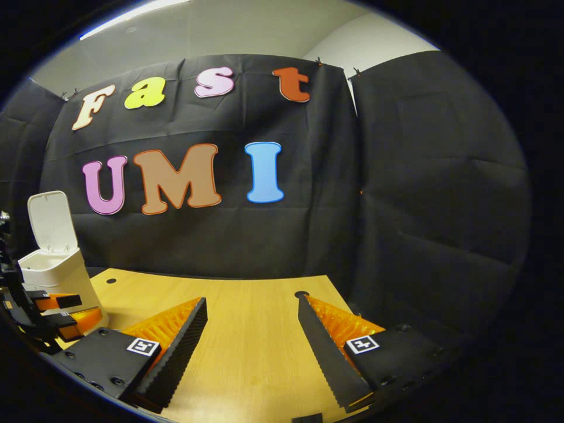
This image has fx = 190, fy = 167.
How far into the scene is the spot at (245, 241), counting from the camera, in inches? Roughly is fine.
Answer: 32 inches
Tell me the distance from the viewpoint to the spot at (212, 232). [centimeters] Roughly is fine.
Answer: 79 centimeters
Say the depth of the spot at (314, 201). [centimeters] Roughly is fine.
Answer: 87 centimeters
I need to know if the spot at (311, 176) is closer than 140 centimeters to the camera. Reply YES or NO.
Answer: YES
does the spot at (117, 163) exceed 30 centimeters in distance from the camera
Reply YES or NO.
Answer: YES
